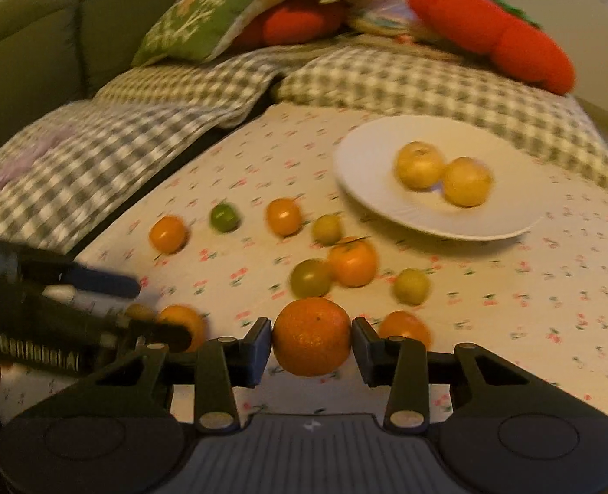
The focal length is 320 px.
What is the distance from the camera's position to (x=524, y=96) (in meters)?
0.363

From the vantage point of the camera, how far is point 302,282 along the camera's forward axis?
229mm

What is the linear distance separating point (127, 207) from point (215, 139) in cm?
16.3

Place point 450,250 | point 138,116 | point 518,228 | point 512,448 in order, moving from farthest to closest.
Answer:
point 138,116, point 450,250, point 518,228, point 512,448

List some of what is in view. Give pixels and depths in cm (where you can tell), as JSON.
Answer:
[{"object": "white plate", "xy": [370, 191]}, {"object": "mandarin", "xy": [312, 342], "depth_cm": 12.6}, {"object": "green pillow", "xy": [210, 13], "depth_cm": 45.2}]

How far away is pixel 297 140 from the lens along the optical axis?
1.339 feet

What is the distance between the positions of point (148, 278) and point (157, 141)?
195mm

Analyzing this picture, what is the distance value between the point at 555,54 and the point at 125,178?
69.5 centimetres

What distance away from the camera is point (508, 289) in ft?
0.735

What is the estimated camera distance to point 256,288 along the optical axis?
251mm

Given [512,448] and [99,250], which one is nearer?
[512,448]

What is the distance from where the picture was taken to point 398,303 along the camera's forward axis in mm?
230

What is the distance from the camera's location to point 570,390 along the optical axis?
15.9 centimetres

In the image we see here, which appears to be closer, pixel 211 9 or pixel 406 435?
pixel 406 435

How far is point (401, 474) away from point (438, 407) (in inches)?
5.98

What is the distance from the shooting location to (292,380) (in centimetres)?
19.7

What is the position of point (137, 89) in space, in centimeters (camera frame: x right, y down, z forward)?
(-36.0, -33.8, 56.9)

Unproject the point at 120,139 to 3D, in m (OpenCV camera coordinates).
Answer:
(-0.237, -0.139, 0.352)
